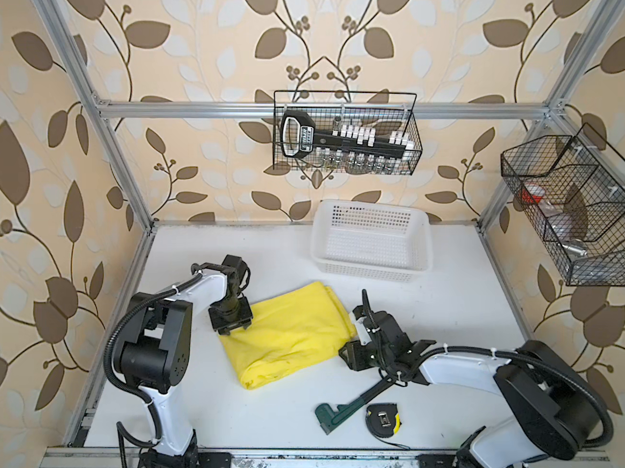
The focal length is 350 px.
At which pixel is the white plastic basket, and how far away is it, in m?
(361, 239), 1.183 m
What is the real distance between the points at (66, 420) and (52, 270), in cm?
37.3
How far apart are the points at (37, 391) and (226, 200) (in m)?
0.724
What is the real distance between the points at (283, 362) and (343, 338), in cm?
17.4
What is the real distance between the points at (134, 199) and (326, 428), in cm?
92.0
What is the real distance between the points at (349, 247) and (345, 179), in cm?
21.8
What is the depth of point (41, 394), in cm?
76.6
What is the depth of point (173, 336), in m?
0.513
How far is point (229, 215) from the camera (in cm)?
124.4
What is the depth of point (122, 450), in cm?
76.1
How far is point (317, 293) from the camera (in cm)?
99.4
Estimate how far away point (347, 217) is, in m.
1.180
